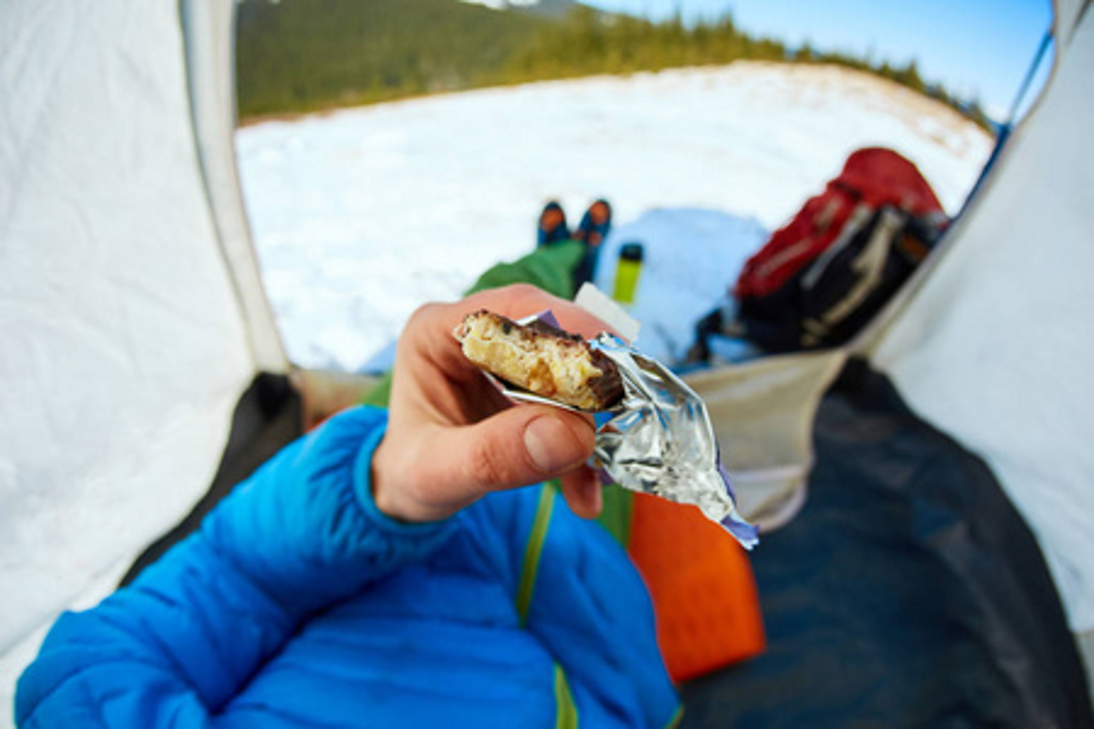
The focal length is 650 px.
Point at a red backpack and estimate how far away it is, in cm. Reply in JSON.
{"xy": [839, 256], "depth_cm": 134.4}
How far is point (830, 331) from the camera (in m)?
1.38
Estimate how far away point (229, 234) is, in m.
1.06
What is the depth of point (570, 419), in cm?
47.9
